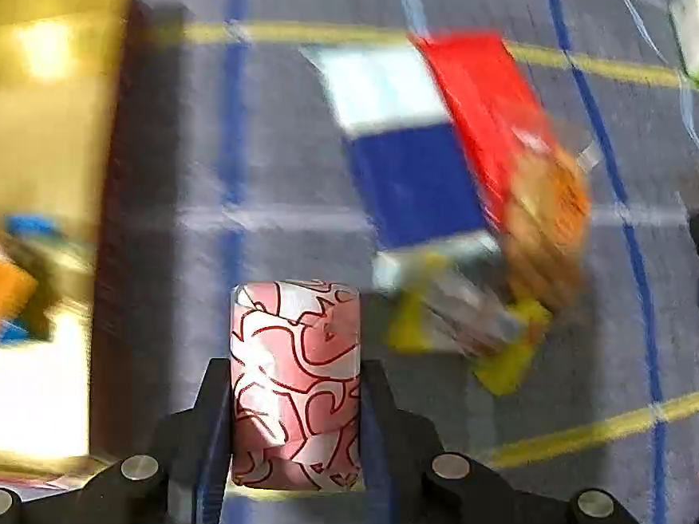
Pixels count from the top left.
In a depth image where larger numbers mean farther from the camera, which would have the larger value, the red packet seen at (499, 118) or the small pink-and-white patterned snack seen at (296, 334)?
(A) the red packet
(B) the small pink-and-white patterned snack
A

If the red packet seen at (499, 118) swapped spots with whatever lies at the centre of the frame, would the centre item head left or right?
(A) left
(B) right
B

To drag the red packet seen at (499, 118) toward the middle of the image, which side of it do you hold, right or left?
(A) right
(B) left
B

